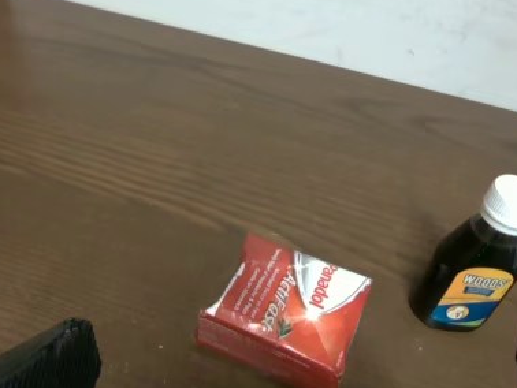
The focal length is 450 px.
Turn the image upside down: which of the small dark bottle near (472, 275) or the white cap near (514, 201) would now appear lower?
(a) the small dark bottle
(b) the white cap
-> b
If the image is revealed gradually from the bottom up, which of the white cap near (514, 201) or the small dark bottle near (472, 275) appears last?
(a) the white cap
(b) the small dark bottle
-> a
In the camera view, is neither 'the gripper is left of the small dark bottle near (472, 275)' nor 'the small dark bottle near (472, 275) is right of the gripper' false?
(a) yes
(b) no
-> a
